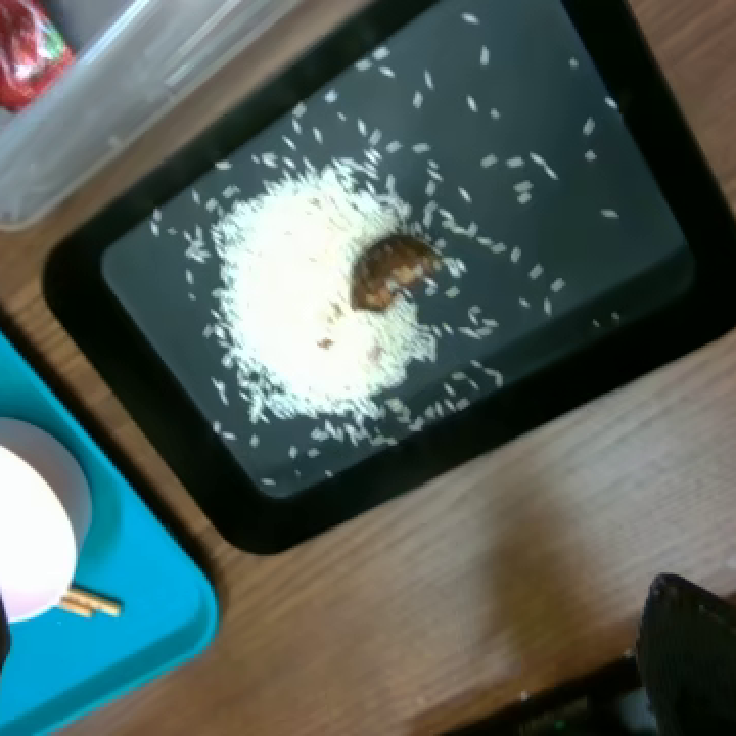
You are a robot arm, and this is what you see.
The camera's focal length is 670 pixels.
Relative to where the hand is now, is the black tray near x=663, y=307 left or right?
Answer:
Right
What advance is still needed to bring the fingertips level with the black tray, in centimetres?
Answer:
21.6 cm
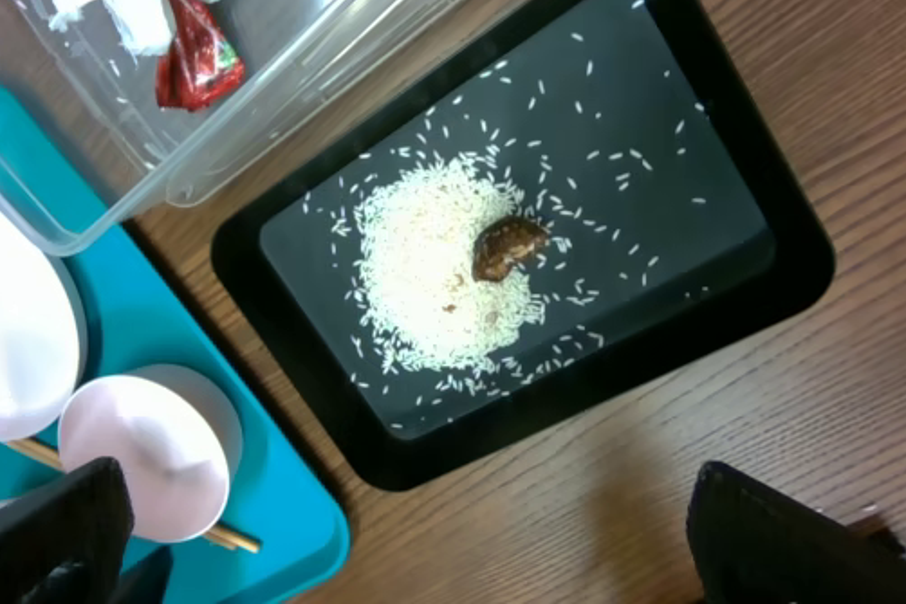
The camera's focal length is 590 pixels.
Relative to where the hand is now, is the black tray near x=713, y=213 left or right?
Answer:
Right
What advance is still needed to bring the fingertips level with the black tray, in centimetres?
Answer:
21.5 cm
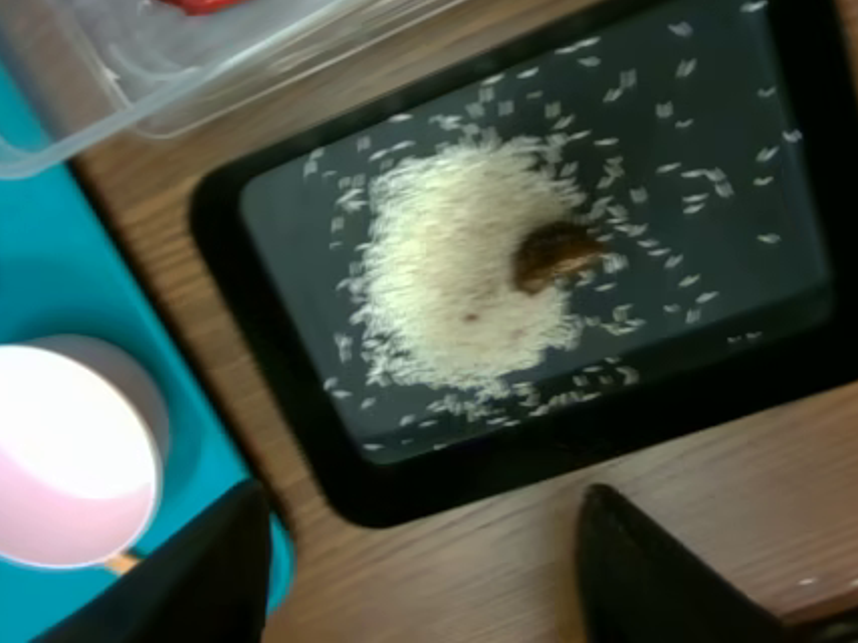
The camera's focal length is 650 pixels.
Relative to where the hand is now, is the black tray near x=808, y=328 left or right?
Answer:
Right
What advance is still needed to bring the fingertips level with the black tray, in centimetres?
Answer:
20.2 cm
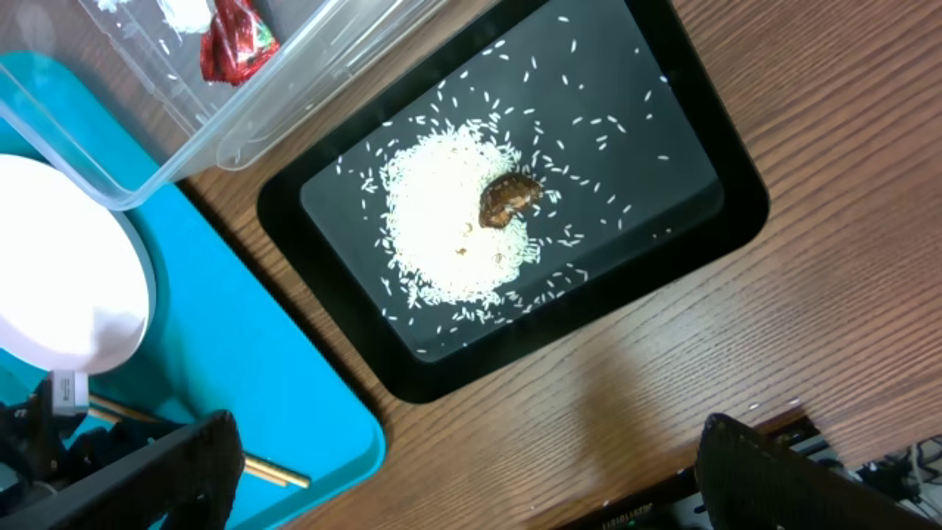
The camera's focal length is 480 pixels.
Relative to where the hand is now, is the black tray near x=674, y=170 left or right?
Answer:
Right
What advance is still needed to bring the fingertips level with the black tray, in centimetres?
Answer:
22.5 cm
